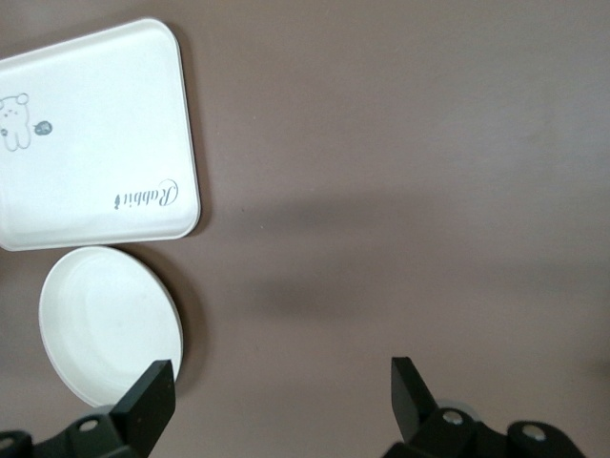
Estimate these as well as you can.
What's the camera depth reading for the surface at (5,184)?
0.451 m.
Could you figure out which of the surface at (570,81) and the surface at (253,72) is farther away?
The surface at (253,72).
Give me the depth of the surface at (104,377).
0.452 m.
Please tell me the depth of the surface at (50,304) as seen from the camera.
0.449 m.
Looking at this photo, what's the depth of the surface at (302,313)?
0.369 m.
